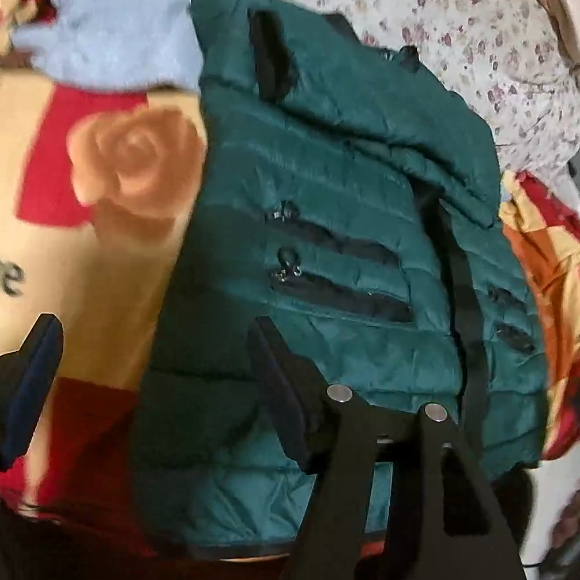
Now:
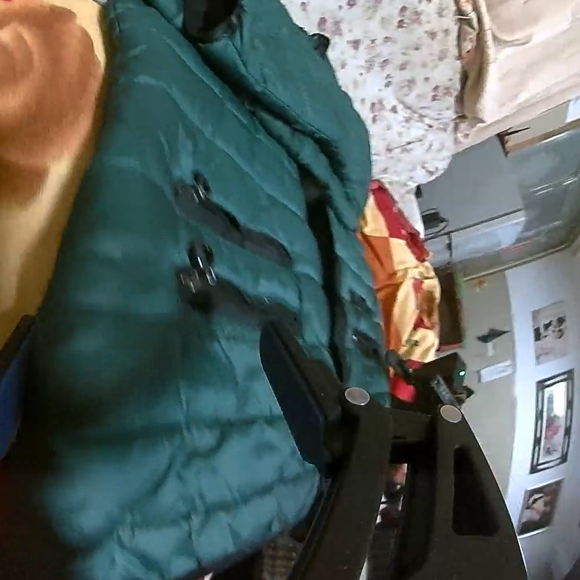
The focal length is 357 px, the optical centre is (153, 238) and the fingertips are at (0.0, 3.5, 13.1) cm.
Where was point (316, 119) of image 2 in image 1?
[402, 128]
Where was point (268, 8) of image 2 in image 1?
[332, 47]
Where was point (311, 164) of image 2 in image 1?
[417, 171]
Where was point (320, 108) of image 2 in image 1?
[404, 117]
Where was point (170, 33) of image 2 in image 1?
[249, 101]
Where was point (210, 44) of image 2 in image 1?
[283, 99]
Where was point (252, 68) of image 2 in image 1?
[324, 107]
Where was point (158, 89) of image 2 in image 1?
[240, 148]
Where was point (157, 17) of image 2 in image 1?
[233, 93]
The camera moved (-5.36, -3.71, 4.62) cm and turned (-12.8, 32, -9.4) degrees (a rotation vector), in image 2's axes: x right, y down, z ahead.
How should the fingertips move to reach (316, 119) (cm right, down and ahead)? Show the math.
In image 1: (402, 128)
Lens distortion: too large to triangulate
Estimated depth ≈ 26.4 cm
Right of the camera ≈ 13.7 cm
Down from the camera ≈ -10.0 cm
Offset = (right, down, depth) - fingertips = (13.7, -10.0, 26.4) - (0.0, 3.5, 13.1) = (13.7, -13.5, 13.3) cm
Would closing now pinch that exact spot? no
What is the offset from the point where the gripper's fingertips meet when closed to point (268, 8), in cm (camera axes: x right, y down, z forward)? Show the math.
In image 1: (332, 47)
Lens distortion: too large to triangulate
Estimated depth ≈ 23.1 cm
Right of the camera ≈ 9.2 cm
Down from the camera ≈ -18.4 cm
Offset = (right, down, depth) - fingertips = (9.2, -18.4, 23.1) - (0.0, 3.5, 13.1) = (9.2, -21.9, 10.0) cm
Would closing now pinch that exact spot? no
